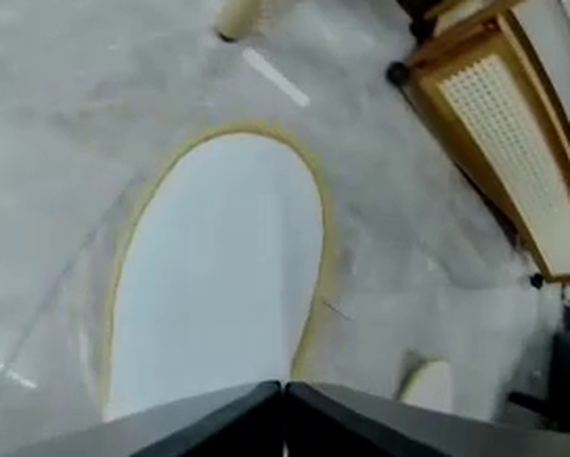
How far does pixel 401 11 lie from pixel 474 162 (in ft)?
1.264

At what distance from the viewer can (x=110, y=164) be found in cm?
24.7

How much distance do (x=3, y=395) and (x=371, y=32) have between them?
2.284 ft

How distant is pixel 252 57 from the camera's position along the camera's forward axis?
352mm

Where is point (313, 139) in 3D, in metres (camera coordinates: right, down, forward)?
(0.034, -0.108, 0.375)

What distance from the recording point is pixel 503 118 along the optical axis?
441 millimetres

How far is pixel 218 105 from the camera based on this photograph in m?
0.315

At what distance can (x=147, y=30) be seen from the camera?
0.942 ft

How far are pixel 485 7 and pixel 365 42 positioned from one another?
7.92 inches

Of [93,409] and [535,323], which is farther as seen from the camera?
[535,323]

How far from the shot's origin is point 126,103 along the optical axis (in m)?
0.263

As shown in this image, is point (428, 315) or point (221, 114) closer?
point (221, 114)

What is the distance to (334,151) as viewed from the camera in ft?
1.280

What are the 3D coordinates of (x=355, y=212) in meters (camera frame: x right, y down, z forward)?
(0.087, -0.020, 0.388)

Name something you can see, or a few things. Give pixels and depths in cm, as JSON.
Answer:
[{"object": "rattan-fronted wooden rack", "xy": [520, 143], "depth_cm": 45.7}]

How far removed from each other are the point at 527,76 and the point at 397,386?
0.474 meters

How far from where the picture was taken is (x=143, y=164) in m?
0.262
